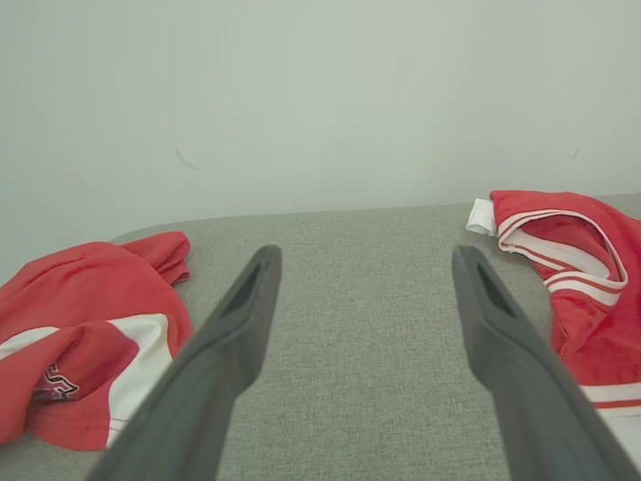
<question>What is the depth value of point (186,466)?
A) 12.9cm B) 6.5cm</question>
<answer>B</answer>
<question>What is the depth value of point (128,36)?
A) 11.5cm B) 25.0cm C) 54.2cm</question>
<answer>C</answer>
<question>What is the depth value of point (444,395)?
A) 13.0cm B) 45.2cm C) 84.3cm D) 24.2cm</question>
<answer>D</answer>
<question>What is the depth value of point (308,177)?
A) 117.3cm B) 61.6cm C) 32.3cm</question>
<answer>B</answer>
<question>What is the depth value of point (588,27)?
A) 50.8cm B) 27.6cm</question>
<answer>A</answer>
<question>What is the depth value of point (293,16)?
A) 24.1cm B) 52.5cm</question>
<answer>B</answer>
